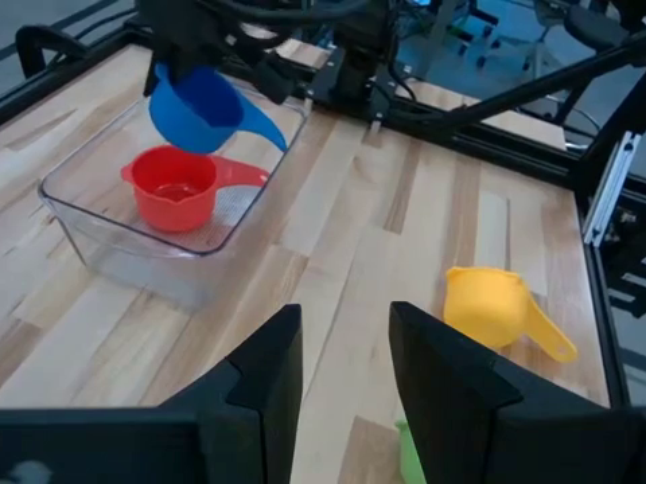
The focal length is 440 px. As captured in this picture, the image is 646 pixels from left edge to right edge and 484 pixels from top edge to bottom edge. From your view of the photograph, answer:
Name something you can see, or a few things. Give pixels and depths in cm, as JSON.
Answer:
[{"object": "basket", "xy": [88, 213], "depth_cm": 33.3}, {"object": "blue cup", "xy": [199, 109], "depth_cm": 35.4}, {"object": "red cup", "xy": [178, 187], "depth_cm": 47.4}]

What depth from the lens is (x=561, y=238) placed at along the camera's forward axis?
1.954 ft

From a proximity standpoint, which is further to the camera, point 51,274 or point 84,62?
point 84,62

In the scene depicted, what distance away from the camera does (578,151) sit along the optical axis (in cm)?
74.2

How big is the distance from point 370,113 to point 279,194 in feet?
0.715

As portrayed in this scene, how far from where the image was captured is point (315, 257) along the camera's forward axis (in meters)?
0.478

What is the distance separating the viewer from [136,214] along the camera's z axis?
18.06 inches

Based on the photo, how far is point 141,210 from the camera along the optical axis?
0.432 metres

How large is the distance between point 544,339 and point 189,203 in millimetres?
374

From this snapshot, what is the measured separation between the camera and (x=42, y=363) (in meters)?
0.339

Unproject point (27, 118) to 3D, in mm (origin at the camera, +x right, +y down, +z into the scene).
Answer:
(-367, -153, 522)

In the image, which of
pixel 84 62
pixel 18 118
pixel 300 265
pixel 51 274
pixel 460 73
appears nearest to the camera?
pixel 51 274

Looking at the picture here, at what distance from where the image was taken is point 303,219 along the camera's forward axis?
1.681ft

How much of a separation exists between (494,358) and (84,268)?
41.8 centimetres

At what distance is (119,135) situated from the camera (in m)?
0.539

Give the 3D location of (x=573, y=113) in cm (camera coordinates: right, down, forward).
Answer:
(137.5, -70.6, 244.2)

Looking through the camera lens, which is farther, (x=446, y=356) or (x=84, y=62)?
(x=84, y=62)

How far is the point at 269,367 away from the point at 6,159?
54.3cm
